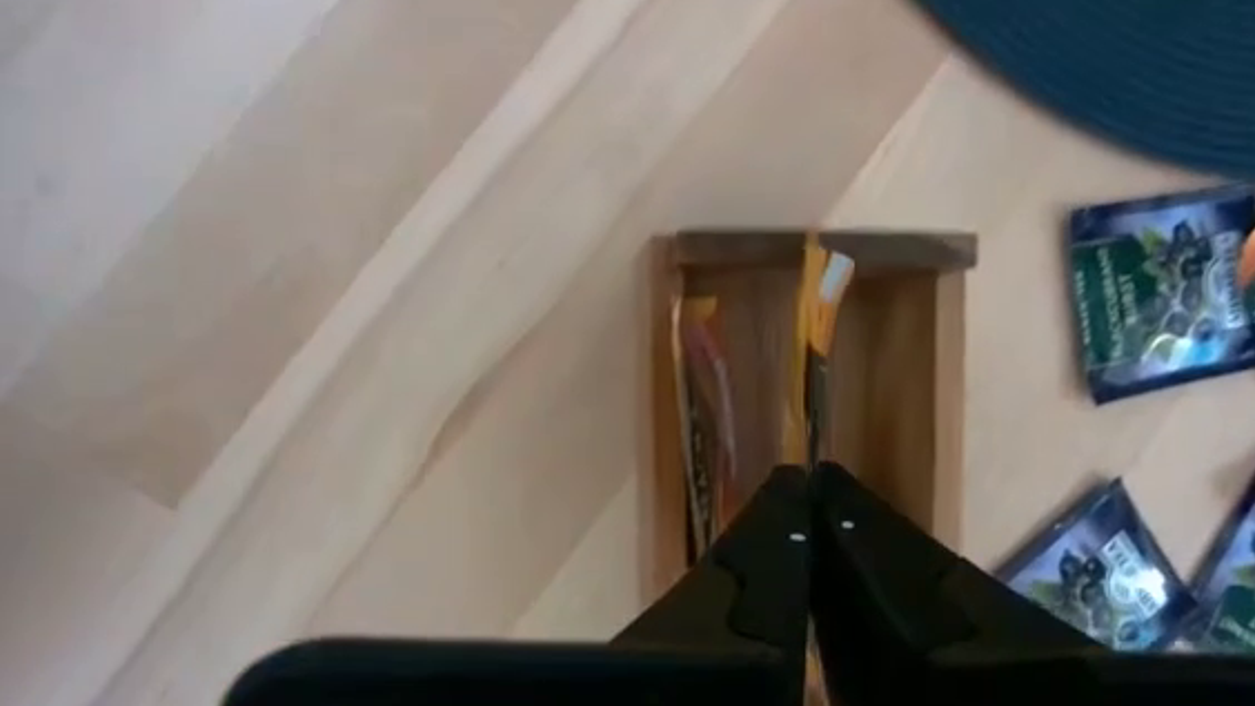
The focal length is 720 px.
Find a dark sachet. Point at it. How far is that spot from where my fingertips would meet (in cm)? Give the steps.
Where the fingertips would meet: at (785, 501), depth ≈ 11.0 cm
Dark sachet: at (1153, 246), depth ≈ 24.1 cm
Ahead = object depth − fingertip depth = 24.1 − 11.0 = 13.1 cm
Right of the fingertips ≈ 13.6 cm
Down from the fingertips ≈ -6.3 cm
Straight-line distance = √(ahead² + right² + down²) = √(13.1² + 13.6² + (-6.3)²) = 19.9 cm
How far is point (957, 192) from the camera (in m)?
0.227
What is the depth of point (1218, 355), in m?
0.249
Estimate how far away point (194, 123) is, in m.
0.181
